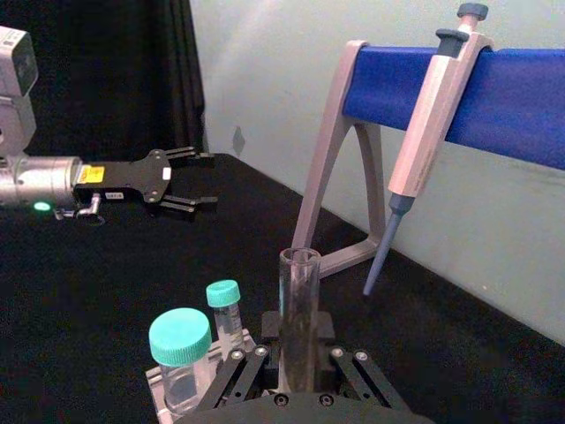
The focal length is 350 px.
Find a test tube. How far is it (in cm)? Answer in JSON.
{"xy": [298, 277], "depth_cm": 13.7}
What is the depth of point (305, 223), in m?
0.405
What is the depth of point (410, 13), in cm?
40.0
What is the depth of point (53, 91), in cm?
82.1
